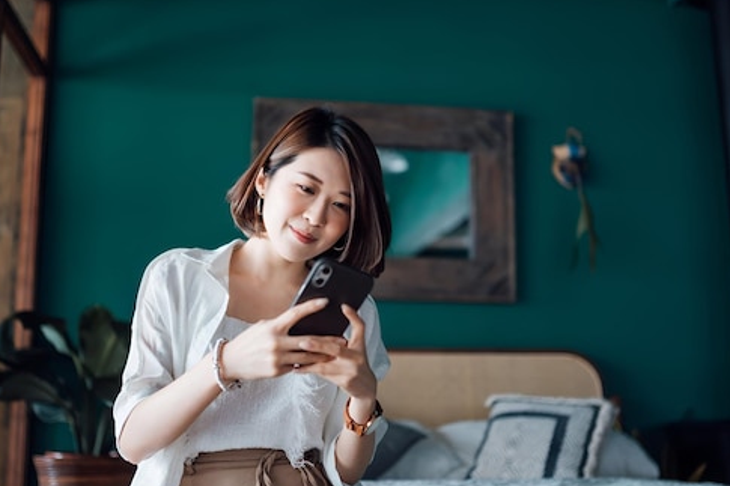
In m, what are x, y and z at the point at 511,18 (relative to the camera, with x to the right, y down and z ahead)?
(0.71, -1.09, 4.31)

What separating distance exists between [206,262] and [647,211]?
3151mm

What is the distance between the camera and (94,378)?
308 cm

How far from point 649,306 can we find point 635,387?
0.38m

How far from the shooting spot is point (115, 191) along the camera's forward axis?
389 centimetres

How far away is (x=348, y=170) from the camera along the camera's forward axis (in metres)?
1.47

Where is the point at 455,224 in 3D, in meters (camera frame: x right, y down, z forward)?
(0.41, -0.08, 4.05)

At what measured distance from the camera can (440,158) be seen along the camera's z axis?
4.09m

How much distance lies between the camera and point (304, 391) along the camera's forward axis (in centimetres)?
144

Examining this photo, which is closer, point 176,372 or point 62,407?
point 176,372

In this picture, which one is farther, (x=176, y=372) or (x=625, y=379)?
(x=625, y=379)

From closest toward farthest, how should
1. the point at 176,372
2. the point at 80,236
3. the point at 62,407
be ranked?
the point at 176,372, the point at 62,407, the point at 80,236

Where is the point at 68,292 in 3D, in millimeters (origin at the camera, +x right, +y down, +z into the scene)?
(-1283, 215, 3782)

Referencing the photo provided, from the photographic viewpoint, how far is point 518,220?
4106 mm

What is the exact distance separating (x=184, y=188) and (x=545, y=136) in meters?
1.70

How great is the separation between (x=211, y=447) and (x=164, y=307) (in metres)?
0.23

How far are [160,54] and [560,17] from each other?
193 cm

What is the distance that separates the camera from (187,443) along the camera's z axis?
1351 mm

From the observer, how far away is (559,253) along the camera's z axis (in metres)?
4.08

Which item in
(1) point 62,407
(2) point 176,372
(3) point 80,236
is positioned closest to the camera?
(2) point 176,372

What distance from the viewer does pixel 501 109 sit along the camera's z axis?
13.8 feet

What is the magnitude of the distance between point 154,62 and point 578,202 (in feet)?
6.78
